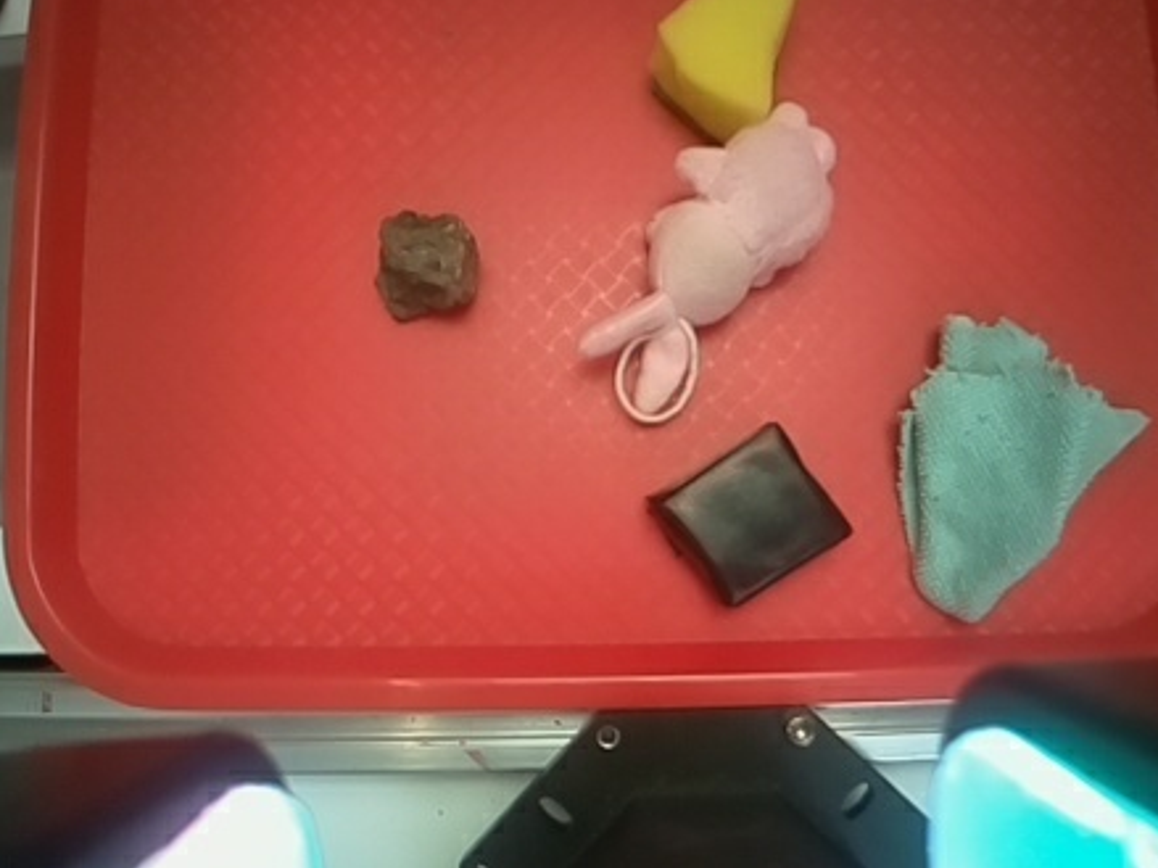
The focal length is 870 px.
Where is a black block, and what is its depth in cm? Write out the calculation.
Position in the image: (747, 515)
Edges: (689, 559), (813, 478)
Size in pixels = sqrt((813 - 689)**2 + (559 - 478)**2) = 148 px
True size ~ 4.5 cm
Distance = focal length * true size / size in pixels = 870 * 4.5 / 148 = 26.5 cm
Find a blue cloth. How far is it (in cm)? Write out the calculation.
Position in the image: (1001, 465)
Edges: (913, 557), (1057, 361)
Size in pixels = sqrt((1057 - 913)**2 + (557 - 361)**2) = 243 px
True size ~ 7.4 cm
Distance = focal length * true size / size in pixels = 870 * 7.4 / 243 = 26.5 cm
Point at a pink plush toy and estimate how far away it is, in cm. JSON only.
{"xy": [726, 244], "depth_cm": 25.7}
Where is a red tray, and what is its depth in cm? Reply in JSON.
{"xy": [196, 552], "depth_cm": 28.3}
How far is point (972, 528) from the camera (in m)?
0.269
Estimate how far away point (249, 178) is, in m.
0.290
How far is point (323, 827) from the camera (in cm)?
28.2
